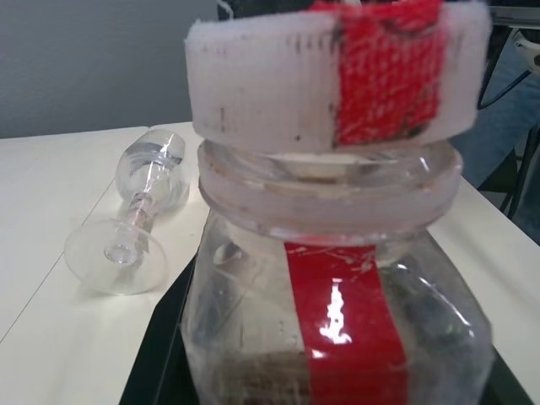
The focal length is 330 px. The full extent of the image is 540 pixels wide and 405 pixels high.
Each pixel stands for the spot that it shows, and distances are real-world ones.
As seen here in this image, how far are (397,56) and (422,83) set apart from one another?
1.2cm

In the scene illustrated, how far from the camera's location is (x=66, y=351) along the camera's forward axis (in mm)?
217

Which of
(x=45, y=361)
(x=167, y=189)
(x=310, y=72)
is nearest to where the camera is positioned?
(x=310, y=72)

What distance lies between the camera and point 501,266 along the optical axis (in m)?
0.249

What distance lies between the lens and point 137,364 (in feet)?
0.190

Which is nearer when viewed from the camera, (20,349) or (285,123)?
(285,123)

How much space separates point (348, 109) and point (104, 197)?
13.20 inches

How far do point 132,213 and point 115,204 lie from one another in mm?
52

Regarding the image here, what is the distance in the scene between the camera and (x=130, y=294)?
25.1cm

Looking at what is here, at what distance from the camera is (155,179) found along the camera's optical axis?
13.52 inches

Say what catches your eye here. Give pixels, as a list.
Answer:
- wine glass (132,223)

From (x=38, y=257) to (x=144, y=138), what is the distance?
16.1cm

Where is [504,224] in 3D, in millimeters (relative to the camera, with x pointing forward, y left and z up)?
(285, -199, -16)

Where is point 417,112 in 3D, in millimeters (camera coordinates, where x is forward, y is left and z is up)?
(106, -46, 30)

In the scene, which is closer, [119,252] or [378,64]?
[378,64]

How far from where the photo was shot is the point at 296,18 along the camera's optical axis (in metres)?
0.089

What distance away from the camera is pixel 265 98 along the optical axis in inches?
3.79

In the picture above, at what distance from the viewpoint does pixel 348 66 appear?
87mm
